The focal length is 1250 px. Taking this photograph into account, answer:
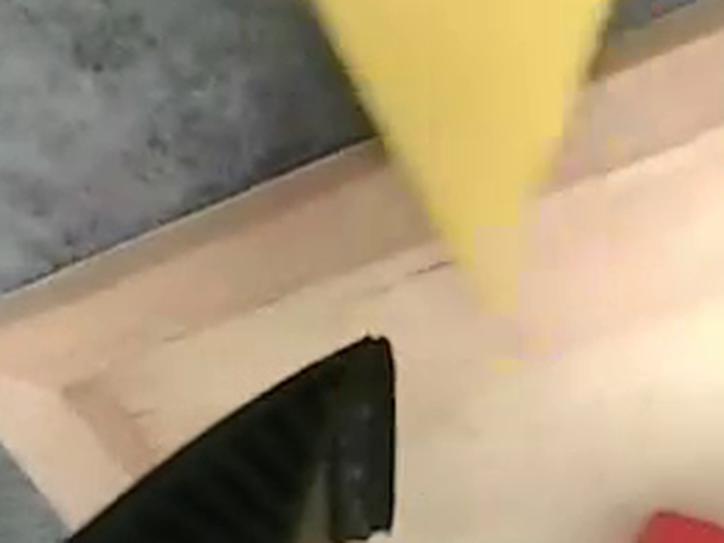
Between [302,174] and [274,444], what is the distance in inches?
1.47

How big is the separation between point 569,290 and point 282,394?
4.2cm

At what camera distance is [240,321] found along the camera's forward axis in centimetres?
14.9

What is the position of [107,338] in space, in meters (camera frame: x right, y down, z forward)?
(-0.028, 0.007, 0.144)

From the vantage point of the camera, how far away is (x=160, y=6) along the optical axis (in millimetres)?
130

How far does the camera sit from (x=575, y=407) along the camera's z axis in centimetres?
15.1

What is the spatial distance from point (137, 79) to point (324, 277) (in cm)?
2.9

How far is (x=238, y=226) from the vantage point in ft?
0.445

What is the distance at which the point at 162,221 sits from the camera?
144 millimetres

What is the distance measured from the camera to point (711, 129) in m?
0.122

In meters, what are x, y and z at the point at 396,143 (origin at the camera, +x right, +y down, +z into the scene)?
(0.003, -0.013, 0.122)

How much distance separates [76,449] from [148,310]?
0.071 feet

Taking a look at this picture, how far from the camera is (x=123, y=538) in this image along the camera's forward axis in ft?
0.323

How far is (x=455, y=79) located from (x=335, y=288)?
3.4 centimetres

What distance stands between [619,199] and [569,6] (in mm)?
28

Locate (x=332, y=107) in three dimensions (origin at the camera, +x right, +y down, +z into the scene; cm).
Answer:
(-0.3, -1.7, 13.4)

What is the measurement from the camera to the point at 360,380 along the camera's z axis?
0.383 feet

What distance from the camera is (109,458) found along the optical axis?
6.02 inches
